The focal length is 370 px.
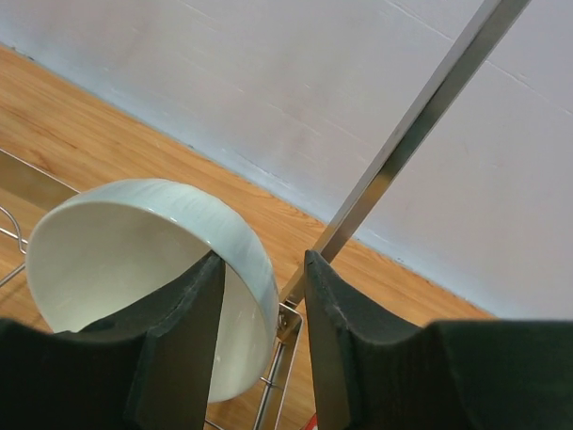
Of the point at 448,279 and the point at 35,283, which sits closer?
the point at 35,283

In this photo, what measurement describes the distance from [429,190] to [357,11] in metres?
0.216

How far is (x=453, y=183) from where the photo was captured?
42.9 centimetres

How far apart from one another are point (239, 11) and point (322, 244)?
28.8 centimetres

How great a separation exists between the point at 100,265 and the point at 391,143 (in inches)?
5.93

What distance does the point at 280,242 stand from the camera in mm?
395

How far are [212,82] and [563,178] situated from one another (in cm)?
40.4

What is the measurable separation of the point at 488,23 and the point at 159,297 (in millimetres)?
148

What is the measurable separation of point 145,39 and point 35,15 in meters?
0.142

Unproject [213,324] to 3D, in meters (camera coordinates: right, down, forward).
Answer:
(-0.024, 0.036, 0.120)

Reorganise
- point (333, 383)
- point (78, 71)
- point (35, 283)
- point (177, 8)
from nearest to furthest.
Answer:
1. point (333, 383)
2. point (35, 283)
3. point (177, 8)
4. point (78, 71)

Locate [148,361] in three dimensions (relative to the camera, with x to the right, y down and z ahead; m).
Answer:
(-0.023, 0.025, 0.061)

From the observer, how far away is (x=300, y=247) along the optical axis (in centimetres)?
40.4

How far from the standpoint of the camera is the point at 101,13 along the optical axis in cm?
40.4

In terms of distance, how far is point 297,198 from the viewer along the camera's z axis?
1.563ft

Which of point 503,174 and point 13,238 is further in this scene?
point 503,174

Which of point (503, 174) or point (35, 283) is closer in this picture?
point (35, 283)

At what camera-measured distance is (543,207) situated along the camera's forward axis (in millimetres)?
421

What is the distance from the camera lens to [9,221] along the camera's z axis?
0.269 m

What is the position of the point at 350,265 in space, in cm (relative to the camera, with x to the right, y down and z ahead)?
(7.3, 5.8, 42.2)

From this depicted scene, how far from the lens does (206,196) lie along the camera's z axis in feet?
0.522

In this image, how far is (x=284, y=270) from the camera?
367mm

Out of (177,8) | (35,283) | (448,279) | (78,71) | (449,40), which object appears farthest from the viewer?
(448,279)
